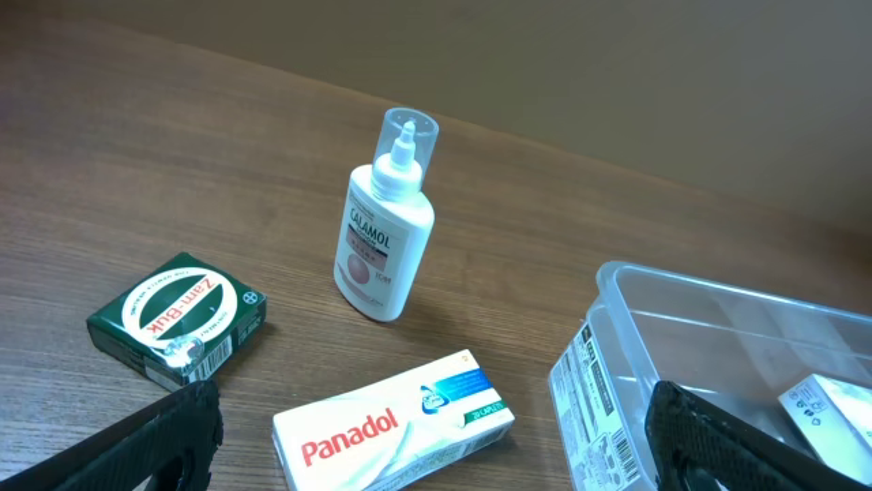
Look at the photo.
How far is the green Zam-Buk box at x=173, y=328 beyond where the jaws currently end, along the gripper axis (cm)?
Around 11.7 centimeters to go.
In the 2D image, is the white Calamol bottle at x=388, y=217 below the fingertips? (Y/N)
N.
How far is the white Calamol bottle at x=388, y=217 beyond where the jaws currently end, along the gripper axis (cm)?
Around 16.0 centimeters to go.
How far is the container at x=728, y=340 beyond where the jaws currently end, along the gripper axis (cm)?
Around 15.5 centimeters to go.
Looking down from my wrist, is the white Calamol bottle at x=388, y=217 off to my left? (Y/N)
Y
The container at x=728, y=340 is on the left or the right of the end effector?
Right for the container at x=728, y=340.
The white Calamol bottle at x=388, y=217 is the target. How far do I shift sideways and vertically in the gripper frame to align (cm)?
Move 2.8 centimeters to the left and 2.3 centimeters down.
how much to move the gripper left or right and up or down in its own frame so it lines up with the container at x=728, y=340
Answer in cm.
The alignment correction needed for the container at x=728, y=340 in the tool frame is 18.5 centimeters to the right and 10.5 centimeters down.
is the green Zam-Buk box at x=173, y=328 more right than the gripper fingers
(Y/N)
N
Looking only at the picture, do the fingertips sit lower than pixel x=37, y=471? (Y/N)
N.
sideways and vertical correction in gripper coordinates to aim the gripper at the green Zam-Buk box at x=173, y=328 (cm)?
To center the green Zam-Buk box at x=173, y=328 on the tool axis, the gripper moves 13.9 centimeters to the left and 6.8 centimeters down.
